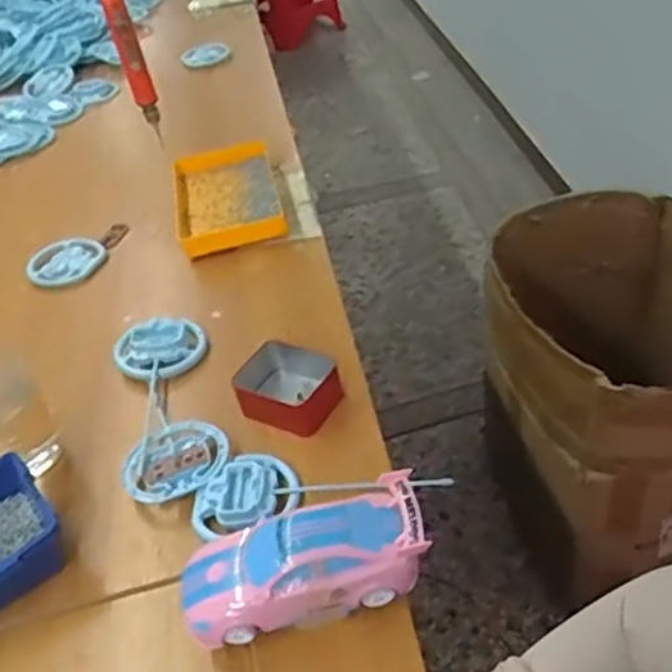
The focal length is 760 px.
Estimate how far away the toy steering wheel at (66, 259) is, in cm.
103.1
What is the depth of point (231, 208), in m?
1.062
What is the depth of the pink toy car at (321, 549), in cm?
63.5
